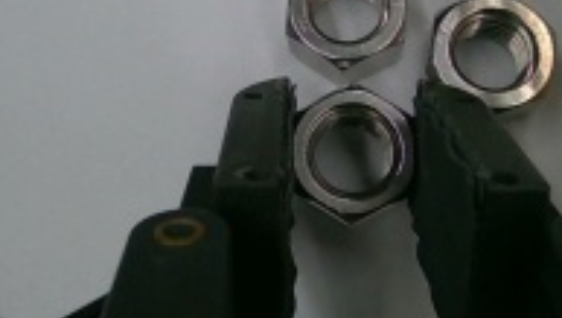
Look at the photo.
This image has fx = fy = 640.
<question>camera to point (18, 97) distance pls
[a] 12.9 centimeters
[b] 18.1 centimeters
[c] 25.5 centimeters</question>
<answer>a</answer>
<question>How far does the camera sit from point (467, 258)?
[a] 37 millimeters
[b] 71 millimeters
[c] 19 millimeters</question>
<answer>b</answer>
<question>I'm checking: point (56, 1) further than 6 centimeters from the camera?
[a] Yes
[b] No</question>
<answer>a</answer>
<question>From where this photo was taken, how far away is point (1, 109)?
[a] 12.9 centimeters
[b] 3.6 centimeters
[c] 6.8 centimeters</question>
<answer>a</answer>
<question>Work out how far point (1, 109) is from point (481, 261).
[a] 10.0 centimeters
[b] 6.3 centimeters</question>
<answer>a</answer>
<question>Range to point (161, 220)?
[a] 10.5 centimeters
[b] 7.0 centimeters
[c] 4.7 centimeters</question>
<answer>b</answer>
